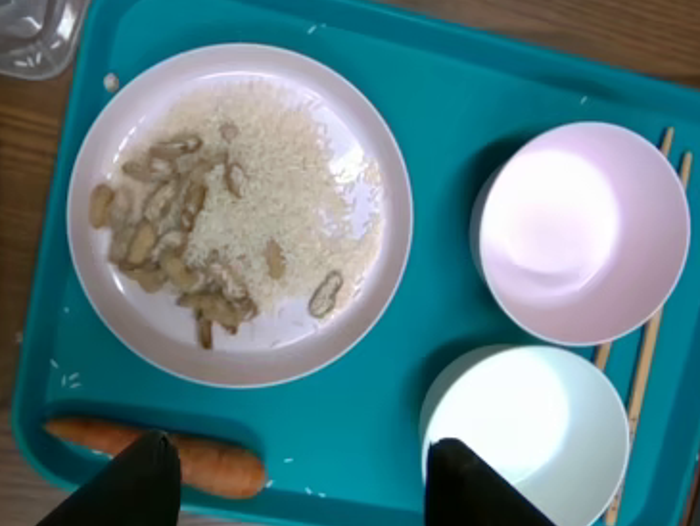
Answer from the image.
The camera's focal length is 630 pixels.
- In a left-right mirrored copy of this photo, which side shows the bowl @ [582, 215], right or left?
- Left
- A puck slides from the carrot horizontally toward the left border of the image. Will it go over the image's central vertical line?
- No
